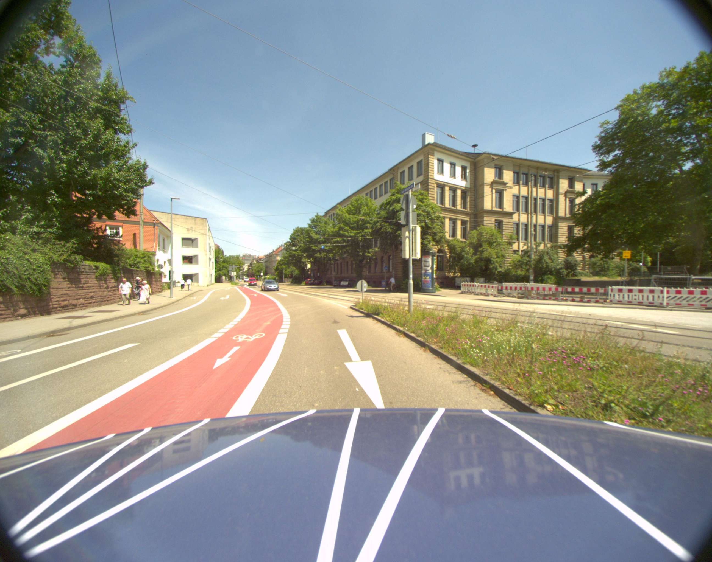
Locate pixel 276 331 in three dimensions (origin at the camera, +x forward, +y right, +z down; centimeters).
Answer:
(813, -264, 157)

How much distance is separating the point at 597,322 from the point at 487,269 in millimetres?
23220

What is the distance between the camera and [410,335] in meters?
6.34

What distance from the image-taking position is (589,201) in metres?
24.3

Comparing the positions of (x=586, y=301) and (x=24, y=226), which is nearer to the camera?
(x=24, y=226)

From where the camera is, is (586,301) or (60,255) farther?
(586,301)

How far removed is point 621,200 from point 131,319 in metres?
37.3

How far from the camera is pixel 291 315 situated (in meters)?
11.6

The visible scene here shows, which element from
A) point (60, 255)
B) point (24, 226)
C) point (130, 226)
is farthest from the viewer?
point (130, 226)

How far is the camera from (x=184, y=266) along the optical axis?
48.2 metres

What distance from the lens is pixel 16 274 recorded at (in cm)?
944

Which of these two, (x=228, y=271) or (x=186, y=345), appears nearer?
(x=186, y=345)

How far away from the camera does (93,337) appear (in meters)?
7.96

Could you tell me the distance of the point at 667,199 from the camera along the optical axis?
22.3 meters

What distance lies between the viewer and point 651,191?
2439 centimetres

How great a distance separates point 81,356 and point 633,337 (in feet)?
46.6

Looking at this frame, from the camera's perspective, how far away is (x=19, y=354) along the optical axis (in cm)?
626

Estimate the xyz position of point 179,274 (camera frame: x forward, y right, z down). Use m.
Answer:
(47.89, -34.03, -1.81)

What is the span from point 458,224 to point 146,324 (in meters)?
36.6

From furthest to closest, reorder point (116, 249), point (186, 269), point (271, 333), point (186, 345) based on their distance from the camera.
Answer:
point (186, 269), point (116, 249), point (271, 333), point (186, 345)

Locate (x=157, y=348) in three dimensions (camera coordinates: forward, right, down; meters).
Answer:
(6.52, -5.21, 1.67)

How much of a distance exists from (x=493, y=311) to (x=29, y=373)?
49.3ft

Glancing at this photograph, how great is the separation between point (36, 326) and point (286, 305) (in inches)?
391
